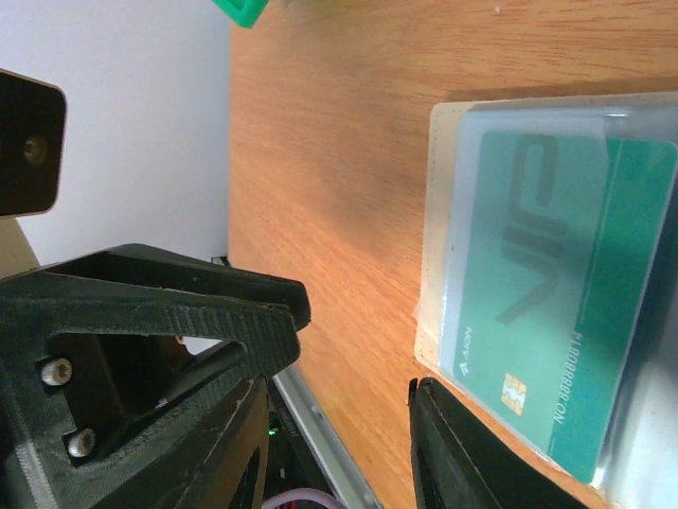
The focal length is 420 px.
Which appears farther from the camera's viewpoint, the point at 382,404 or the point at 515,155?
the point at 382,404

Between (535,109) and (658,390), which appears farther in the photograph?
(535,109)

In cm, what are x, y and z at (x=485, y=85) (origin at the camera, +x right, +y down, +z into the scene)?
(5.0, -5.5, 13.8)

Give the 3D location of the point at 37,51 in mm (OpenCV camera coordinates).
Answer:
(-302, -202, 417)

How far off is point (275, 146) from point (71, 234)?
329mm

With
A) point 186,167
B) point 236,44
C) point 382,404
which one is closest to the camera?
point 382,404

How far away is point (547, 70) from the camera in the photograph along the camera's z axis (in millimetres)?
119

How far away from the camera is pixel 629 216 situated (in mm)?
89

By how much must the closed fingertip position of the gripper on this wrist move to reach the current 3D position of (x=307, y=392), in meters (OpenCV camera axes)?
(-0.022, 0.073, 0.220)

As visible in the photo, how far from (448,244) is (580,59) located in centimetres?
7.0

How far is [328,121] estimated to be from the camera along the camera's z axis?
24.2cm

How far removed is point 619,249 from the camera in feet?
0.303

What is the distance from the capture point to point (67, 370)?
0.108 meters

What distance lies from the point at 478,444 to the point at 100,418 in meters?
0.104

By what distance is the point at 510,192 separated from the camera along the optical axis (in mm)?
122

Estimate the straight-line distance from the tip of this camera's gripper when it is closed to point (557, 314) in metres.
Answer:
0.063

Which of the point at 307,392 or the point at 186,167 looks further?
the point at 186,167

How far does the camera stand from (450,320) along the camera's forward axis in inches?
6.07

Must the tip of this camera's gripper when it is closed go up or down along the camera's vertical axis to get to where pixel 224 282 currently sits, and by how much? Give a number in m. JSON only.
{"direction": "up", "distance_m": 0.023}

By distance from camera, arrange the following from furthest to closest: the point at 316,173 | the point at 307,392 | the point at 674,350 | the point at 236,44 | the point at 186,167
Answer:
1. the point at 186,167
2. the point at 236,44
3. the point at 307,392
4. the point at 316,173
5. the point at 674,350

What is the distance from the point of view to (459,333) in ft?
0.491

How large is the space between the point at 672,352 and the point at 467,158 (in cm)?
7.7

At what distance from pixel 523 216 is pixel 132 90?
48.0cm

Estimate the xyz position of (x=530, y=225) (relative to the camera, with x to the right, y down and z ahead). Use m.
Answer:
(0.055, -0.007, 0.116)

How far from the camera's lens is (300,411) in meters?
0.319

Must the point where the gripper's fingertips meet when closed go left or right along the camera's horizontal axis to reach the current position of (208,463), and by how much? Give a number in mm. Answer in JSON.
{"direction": "left", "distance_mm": 19}
